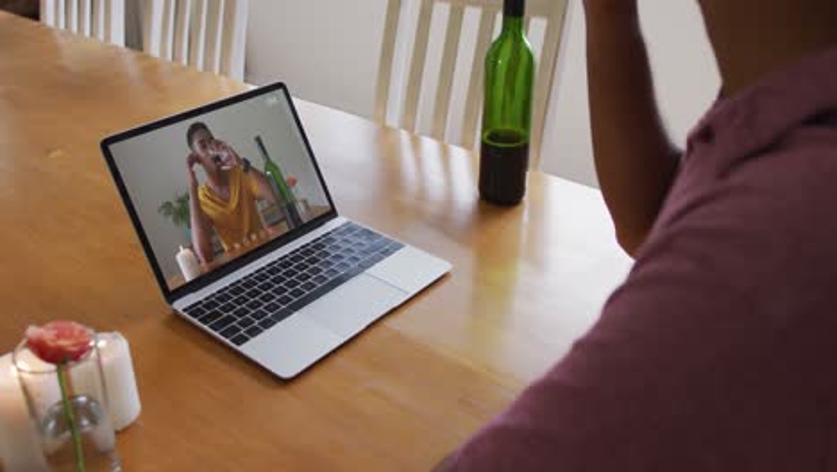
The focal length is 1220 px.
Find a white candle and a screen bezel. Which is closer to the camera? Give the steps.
White candle: pixel (118, 379), depth ≈ 130.6 cm
Screen bezel: pixel (244, 256), depth ≈ 153.8 cm
Compare the depths: 130.6 < 153.8
Closer: white candle
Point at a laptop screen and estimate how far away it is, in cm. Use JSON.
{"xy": [217, 183], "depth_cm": 150.9}
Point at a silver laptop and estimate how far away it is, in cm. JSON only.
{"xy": [256, 231], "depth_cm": 155.3}
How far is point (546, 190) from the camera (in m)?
1.788
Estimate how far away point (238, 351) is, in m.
1.418
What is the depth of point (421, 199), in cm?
176.4
